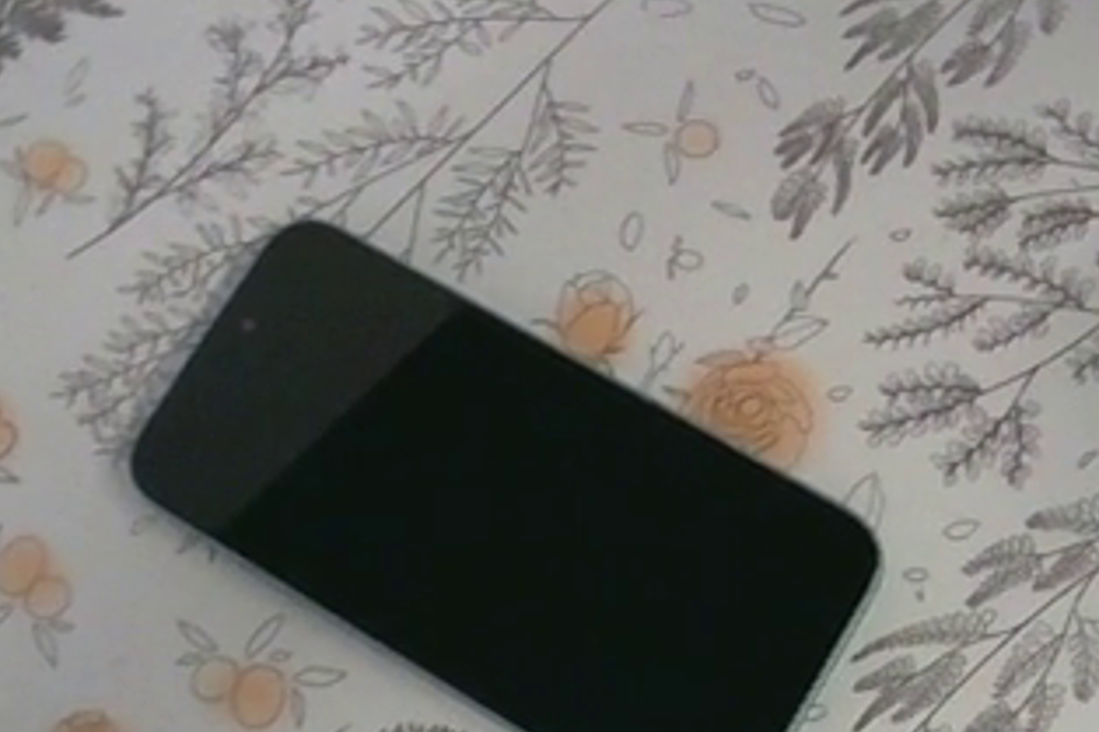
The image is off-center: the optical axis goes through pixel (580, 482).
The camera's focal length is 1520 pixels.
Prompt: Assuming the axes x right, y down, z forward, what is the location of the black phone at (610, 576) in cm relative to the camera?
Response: (0.6, 1.9, 30.3)

